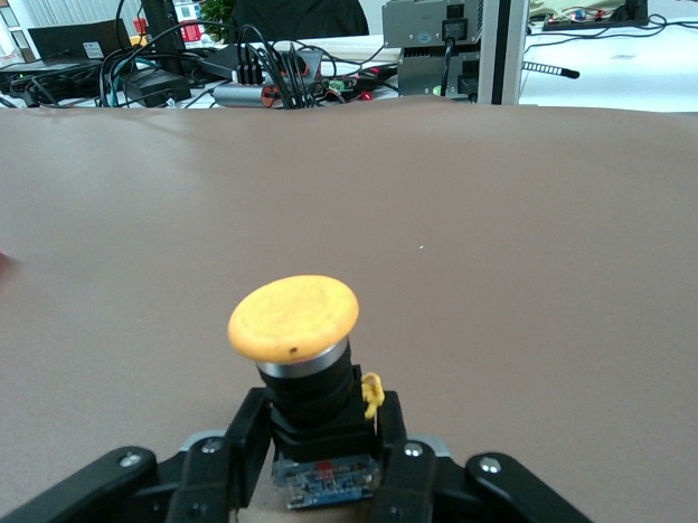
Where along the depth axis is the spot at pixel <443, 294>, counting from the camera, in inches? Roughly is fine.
9 in.
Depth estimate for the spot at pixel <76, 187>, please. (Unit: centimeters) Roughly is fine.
44 cm.
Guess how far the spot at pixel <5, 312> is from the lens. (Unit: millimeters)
272 mm.
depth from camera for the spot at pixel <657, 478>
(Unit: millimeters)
147 mm.
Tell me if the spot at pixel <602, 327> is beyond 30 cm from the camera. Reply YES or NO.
NO.
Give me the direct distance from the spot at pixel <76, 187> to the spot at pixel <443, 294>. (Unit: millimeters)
399 mm.
